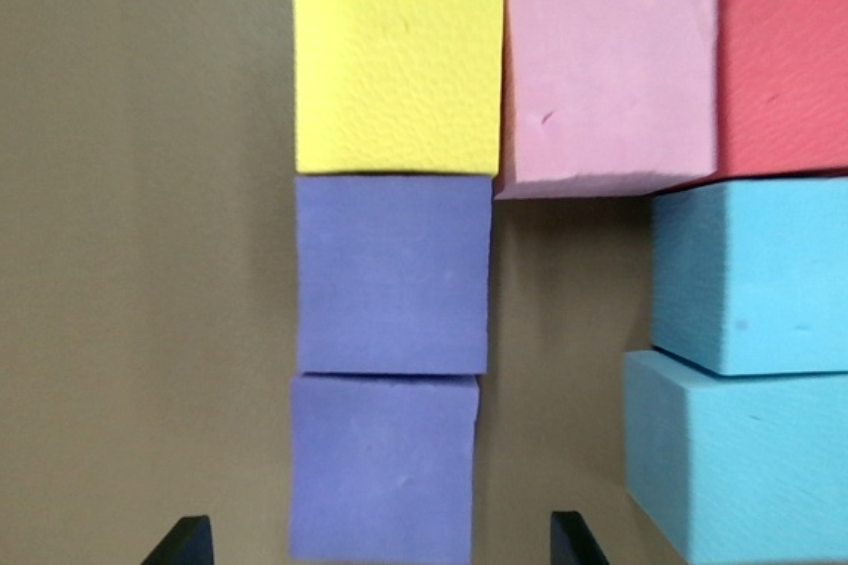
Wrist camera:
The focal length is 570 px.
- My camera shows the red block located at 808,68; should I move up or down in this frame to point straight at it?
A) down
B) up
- B) up
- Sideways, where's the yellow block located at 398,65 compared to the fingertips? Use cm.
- right 0.5 cm
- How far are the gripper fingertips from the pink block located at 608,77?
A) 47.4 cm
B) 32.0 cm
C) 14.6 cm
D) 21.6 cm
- C) 14.6 cm
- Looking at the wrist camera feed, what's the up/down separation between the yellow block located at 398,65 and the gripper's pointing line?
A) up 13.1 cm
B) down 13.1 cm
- A) up 13.1 cm
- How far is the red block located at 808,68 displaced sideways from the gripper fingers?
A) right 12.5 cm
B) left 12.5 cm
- A) right 12.5 cm
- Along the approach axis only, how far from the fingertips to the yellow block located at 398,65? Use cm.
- 1.7 cm
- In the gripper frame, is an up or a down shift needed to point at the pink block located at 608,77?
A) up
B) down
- A) up
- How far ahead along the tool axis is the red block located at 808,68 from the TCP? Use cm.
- 1.6 cm
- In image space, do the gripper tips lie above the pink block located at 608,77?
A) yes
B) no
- B) no
